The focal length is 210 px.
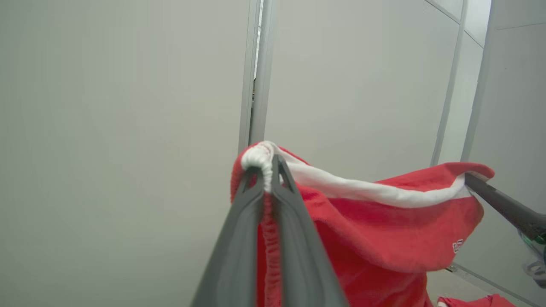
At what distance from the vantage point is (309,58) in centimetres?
56.1

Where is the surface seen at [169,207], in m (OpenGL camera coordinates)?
(-0.244, -0.142, -0.480)

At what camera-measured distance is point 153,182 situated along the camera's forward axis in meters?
0.452

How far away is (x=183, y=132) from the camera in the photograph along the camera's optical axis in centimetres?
45.8

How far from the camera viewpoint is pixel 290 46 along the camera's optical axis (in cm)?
52.9

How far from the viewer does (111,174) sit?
0.412 m

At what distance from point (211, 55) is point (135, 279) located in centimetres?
54.6

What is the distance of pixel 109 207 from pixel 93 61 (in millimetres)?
286

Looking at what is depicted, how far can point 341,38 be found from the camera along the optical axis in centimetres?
59.0

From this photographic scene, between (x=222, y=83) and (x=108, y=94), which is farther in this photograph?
(x=222, y=83)

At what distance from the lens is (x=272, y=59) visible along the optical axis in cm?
51.7

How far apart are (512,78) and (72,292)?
59.56 inches

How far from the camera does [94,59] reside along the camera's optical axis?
0.354m

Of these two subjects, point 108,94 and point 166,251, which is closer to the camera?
point 108,94

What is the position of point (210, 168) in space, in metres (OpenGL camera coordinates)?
(-0.154, -0.055, -0.507)

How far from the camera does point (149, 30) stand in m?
0.387

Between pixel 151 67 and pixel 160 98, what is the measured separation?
60 mm

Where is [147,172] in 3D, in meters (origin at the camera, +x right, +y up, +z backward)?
(-0.271, -0.058, -0.442)

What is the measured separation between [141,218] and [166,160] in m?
0.141

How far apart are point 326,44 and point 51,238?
764 millimetres
